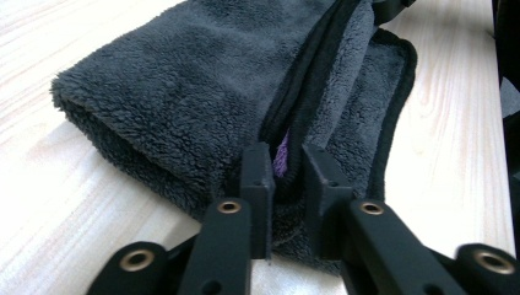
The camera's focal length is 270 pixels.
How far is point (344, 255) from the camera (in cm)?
7.4
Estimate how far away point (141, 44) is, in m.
0.111
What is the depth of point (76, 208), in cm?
11.5
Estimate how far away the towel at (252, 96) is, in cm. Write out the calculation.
True size: about 15.5 cm
Edges: (116, 38), (388, 154)
Apparent size = sqrt((388 - 116)^2 + (154 - 38)^2) = 296 px
Distance from the camera = focal length * true size / apparent size = 270 * 15.5 / 296 = 14.1 cm
